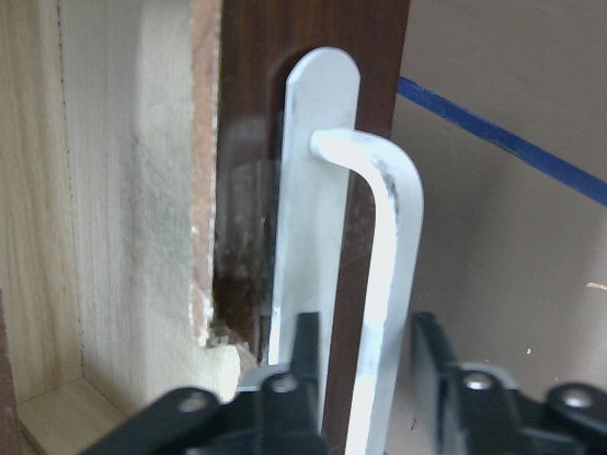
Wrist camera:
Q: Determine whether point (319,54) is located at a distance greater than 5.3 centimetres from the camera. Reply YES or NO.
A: YES
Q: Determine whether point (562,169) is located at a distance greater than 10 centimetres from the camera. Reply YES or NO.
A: YES
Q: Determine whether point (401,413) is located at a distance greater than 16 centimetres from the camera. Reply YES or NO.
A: YES
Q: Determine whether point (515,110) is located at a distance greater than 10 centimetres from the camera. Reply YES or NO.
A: YES
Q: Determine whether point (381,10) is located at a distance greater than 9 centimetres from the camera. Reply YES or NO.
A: YES
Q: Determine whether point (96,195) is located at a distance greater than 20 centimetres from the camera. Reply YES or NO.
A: YES
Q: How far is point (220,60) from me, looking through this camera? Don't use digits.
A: eleven centimetres
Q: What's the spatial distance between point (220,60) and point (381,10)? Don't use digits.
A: five centimetres
